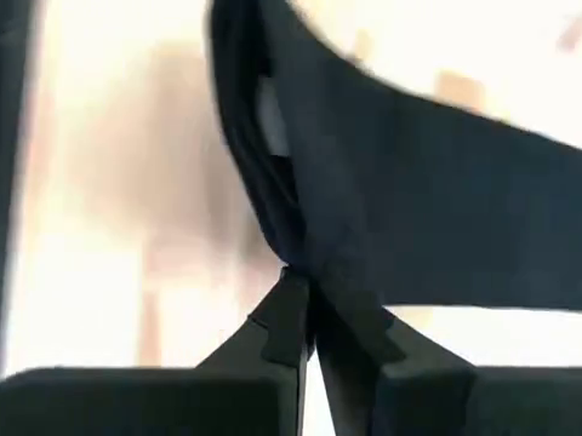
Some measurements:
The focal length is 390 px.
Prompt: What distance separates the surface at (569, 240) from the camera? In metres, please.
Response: around 0.267 metres

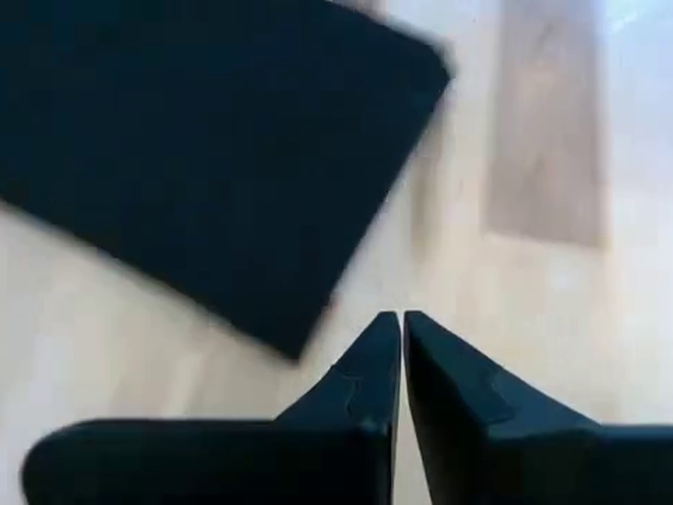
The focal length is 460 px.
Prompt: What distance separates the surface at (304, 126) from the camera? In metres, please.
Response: around 0.164 metres

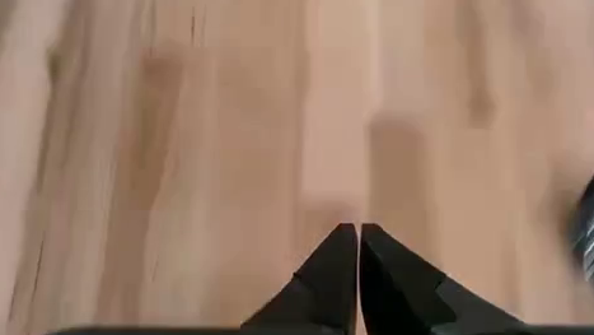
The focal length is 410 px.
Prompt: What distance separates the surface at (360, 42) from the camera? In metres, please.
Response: around 0.251 metres

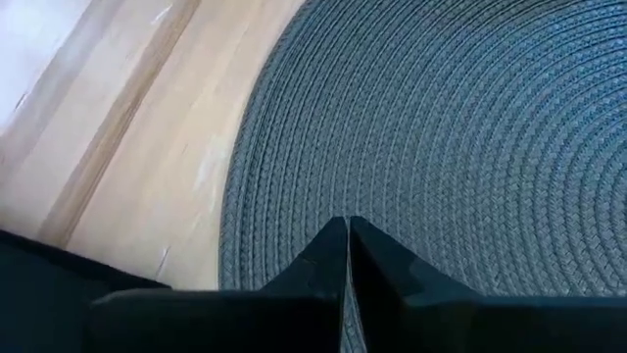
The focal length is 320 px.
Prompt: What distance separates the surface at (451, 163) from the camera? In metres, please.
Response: around 0.130 metres

